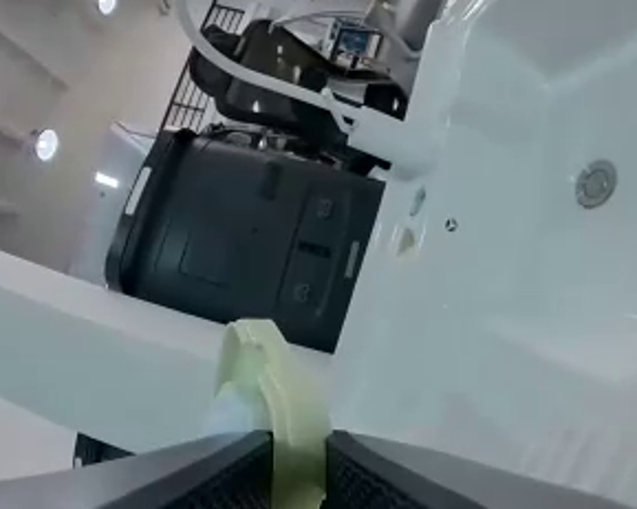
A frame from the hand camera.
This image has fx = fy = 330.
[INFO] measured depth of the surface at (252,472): 0.09 metres
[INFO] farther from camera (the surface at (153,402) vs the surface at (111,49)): the surface at (111,49)
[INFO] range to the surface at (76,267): 4.93 metres
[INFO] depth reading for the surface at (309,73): 1.22 metres
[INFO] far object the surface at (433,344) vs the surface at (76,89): the surface at (76,89)
